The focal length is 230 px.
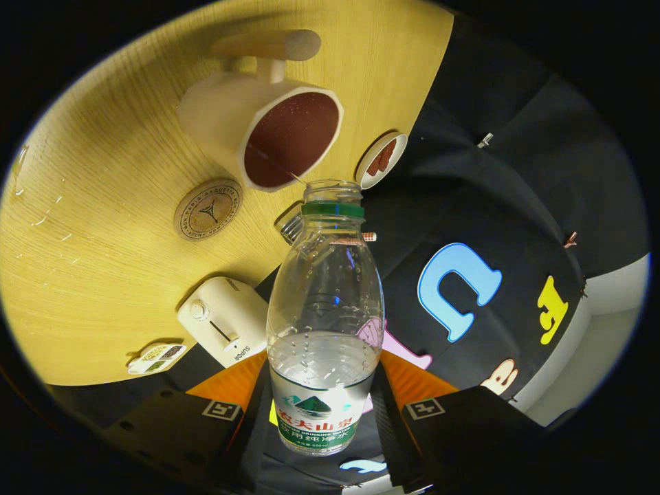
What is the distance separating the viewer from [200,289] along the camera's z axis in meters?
0.317

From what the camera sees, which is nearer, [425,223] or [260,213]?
[260,213]

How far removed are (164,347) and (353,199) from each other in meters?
0.485

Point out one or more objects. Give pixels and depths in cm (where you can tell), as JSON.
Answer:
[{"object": "small packet", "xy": [156, 357], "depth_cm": 31.1}, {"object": "clear plastic bottle", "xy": [325, 309]}, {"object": "pale wooden tabletop", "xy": [105, 227]}, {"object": "white toaster", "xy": [223, 328], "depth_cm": 29.6}, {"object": "cream cup", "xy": [263, 127]}, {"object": "small white round dish", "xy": [381, 159]}]

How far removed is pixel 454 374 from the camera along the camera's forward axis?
58.4 cm

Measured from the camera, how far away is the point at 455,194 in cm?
76.4

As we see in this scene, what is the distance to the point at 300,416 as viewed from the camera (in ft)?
0.289

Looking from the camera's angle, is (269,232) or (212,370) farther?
(212,370)

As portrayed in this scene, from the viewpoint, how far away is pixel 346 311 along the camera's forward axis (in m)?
0.094

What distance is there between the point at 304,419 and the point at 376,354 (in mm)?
60

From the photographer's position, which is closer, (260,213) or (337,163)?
(260,213)

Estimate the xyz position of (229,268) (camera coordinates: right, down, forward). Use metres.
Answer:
(-0.188, 0.044, 0.390)

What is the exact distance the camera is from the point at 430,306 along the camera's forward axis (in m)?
0.652

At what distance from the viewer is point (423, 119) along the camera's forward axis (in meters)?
0.802

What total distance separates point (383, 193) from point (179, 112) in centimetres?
72.9

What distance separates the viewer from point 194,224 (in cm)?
23.1

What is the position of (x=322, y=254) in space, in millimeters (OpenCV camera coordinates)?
(-3, 3, 100)

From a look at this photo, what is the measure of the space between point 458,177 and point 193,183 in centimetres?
93.7
